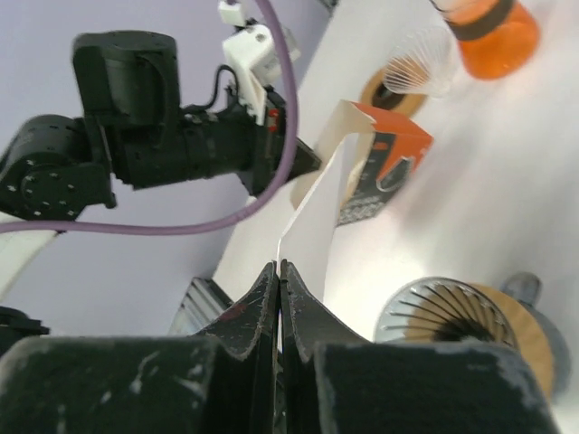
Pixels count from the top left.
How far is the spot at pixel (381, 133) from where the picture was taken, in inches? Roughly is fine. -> 14 inches
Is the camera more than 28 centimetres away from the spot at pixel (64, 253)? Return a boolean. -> true
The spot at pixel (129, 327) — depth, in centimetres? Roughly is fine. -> 80 centimetres
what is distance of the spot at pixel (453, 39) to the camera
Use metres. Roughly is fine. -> 0.52 metres
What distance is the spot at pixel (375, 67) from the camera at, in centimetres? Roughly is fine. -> 62 centimetres
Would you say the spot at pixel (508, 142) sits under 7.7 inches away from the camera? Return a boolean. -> false
